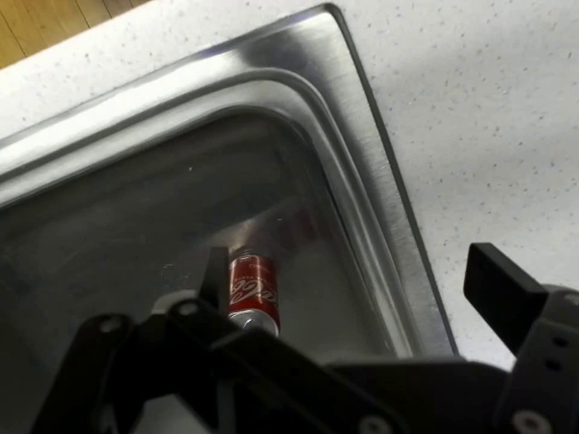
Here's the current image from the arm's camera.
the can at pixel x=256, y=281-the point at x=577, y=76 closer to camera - the point at x=577, y=76
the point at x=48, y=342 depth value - 48.0 cm
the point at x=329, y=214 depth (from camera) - 35.1 cm
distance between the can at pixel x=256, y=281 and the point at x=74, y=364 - 33.3 cm
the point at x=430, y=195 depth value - 33.4 cm
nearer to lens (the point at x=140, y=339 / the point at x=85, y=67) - the point at x=140, y=339
